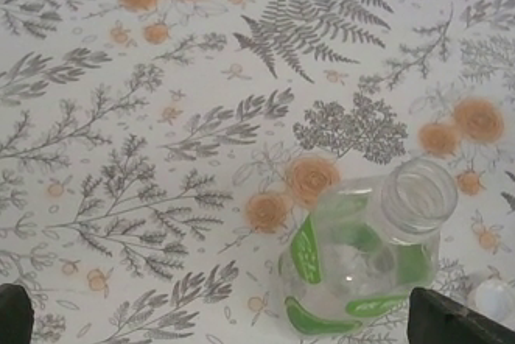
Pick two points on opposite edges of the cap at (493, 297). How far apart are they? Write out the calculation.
True size ≈ 2.8 cm
Edges: (481, 285), (509, 314)
Size in pixels = √((509 - 481)² + (314 - 285)²) = 40 px
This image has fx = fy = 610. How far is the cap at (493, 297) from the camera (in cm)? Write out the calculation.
Distance = focal length · true size / size in pixels = 610 · 2.8 / 40 = 42.7 cm
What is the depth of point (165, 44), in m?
0.45
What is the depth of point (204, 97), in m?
0.44
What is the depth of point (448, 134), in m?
0.46
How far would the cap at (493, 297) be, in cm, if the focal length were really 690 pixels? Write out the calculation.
Distance = focal length · true size / size in pixels = 690 · 2.8 / 40 = 48.3 cm
